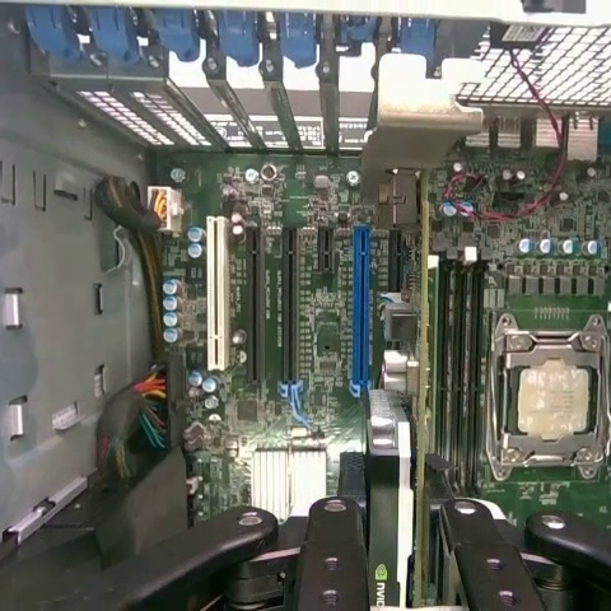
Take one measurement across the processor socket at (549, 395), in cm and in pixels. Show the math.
Actual span ≈ 8.3 cm
Opposite edges: (549, 330), (549, 465)
Span in pixels = 465 - 330 = 135 px
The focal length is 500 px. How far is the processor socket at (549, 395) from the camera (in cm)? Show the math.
Depth = focal length * actual span / span in pixels = 500 * 8.3 / 135 = 30.7 cm
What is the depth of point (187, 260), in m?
0.29
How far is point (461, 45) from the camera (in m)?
0.19
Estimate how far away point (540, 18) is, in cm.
14.4
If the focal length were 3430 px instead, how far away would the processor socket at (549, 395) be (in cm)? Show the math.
Depth = focal length * actual span / span in pixels = 3430 * 8.3 / 135 = 210.9 cm
